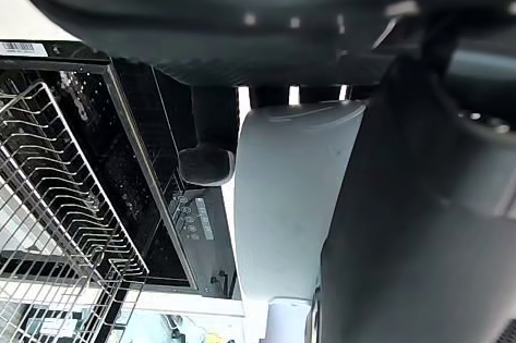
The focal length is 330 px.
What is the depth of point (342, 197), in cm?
7.3
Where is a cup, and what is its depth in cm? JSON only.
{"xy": [288, 195], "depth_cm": 9.0}
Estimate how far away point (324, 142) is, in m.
0.089
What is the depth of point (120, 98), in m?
0.407
